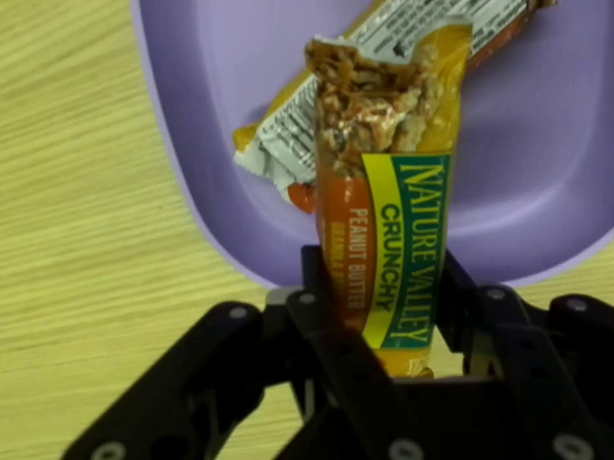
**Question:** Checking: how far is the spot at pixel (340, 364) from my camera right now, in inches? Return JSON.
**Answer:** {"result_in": 3.7}

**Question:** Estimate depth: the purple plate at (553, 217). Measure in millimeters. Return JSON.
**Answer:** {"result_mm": 207}

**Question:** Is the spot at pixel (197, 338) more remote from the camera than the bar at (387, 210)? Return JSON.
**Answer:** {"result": false}

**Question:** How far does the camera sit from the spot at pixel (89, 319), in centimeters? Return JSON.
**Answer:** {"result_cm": 26.8}

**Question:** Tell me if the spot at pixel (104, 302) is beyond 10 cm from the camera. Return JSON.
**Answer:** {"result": true}

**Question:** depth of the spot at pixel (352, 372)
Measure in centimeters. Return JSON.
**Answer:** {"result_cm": 9.2}

